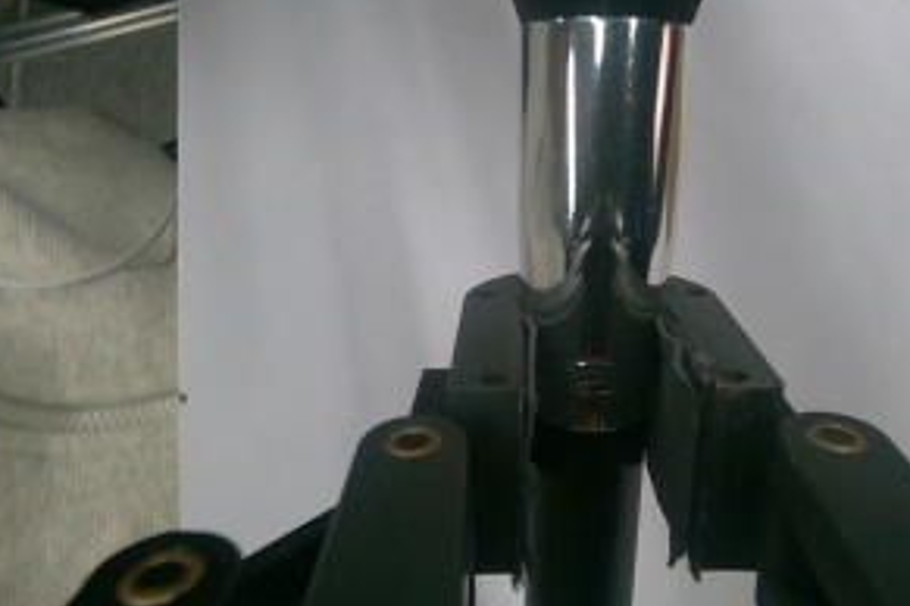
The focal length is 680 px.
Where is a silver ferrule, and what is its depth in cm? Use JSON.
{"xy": [598, 60], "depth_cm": 7.5}
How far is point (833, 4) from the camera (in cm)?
24.7
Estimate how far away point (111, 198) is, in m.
0.30
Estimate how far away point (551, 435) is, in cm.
8.9
